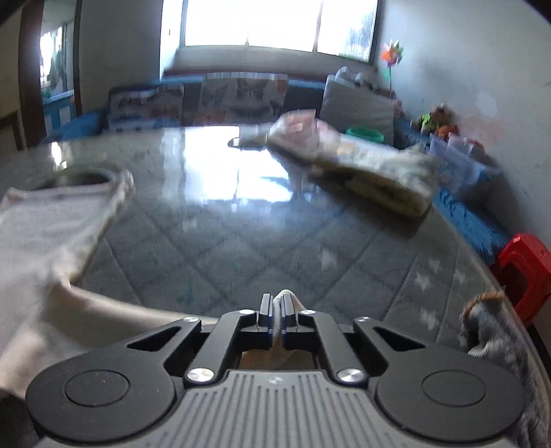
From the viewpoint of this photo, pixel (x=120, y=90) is 148 centimetres away.
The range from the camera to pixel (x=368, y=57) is 221 centimetres.
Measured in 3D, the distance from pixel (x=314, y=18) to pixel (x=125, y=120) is 215 centimetres.
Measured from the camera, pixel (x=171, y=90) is 150 centimetres away.
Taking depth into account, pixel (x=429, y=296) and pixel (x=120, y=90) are 221 centimetres apart.
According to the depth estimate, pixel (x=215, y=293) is 19 centimetres from the camera.
